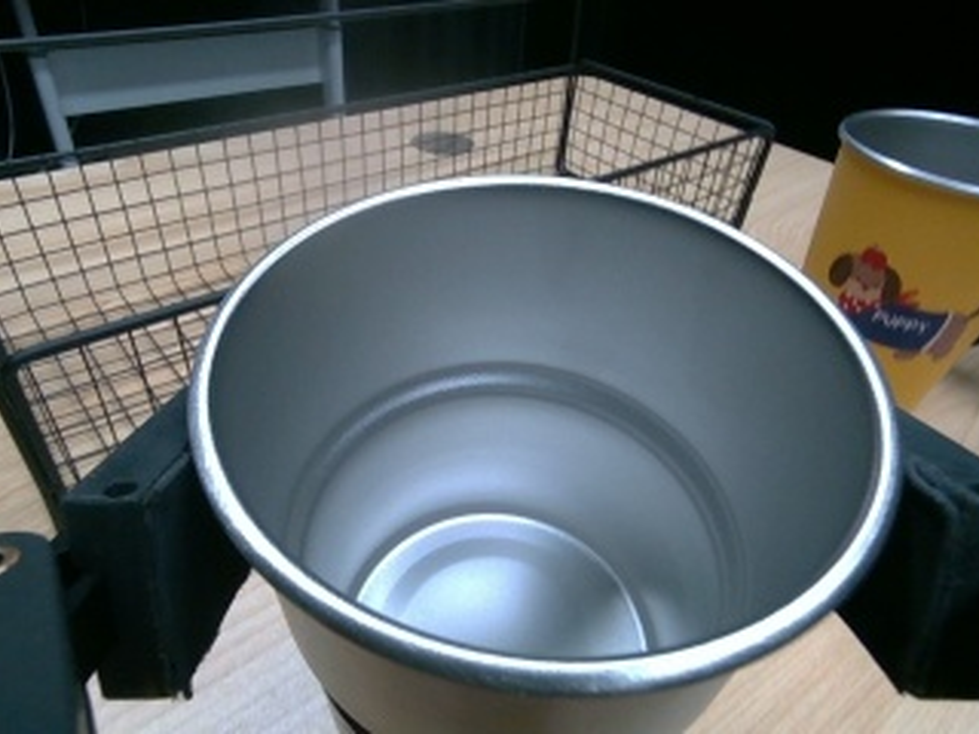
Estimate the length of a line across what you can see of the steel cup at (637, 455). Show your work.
Real span: about 6.3 cm
Edge pixels: (197, 455), (897, 455)
Span in the image = 897 - 197 = 700 px
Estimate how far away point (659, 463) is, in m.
0.105
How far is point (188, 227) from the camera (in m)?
0.386
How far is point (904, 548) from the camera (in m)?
0.066
